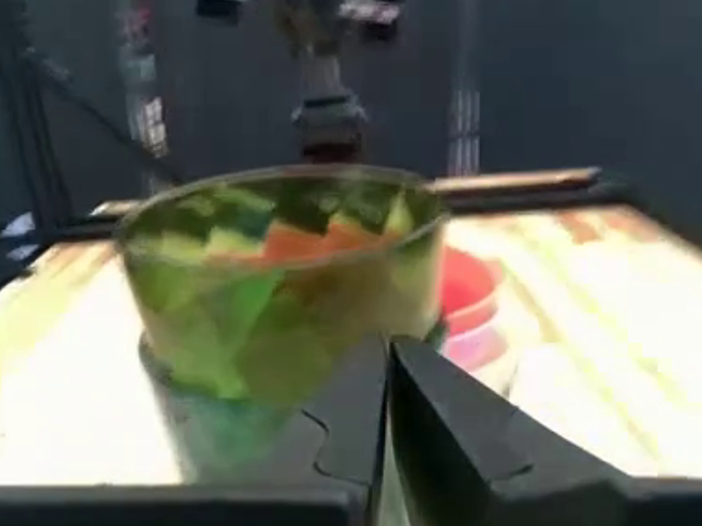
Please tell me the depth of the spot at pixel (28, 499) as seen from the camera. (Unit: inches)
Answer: 1.3
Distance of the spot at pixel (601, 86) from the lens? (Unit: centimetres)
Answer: 103.6
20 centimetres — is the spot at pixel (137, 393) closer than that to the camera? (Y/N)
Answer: N
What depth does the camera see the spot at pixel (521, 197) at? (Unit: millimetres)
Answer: 813
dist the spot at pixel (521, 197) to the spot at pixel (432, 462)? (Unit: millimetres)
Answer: 775
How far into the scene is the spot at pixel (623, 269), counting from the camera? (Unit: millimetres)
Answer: 603
